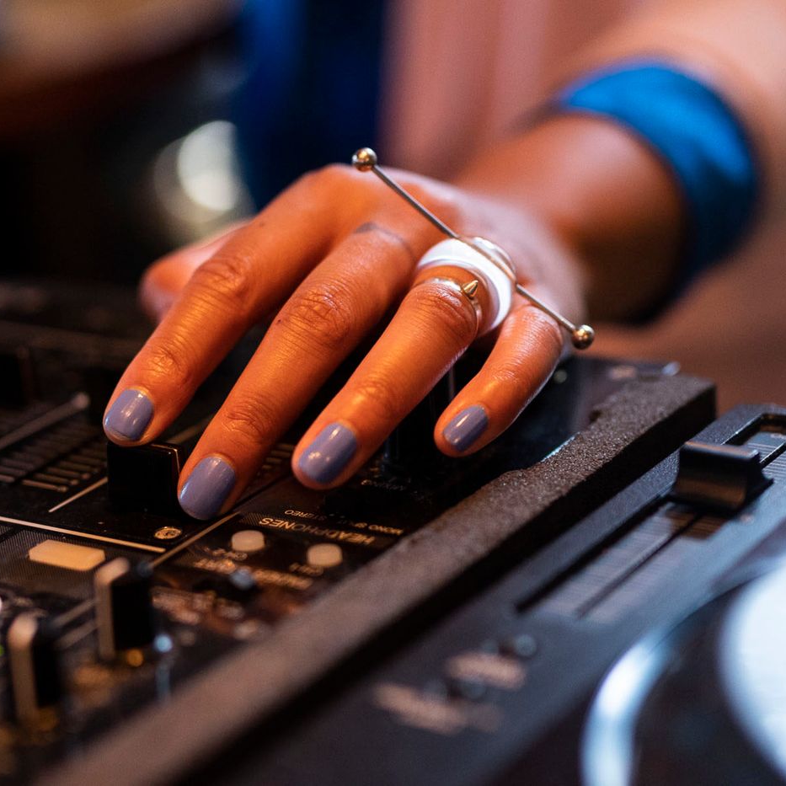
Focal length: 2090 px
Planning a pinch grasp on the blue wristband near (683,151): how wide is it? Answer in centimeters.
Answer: 2.5 centimetres.
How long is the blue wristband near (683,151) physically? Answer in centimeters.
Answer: 6.3 centimetres.
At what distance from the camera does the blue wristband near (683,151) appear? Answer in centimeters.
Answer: 61.5 centimetres.
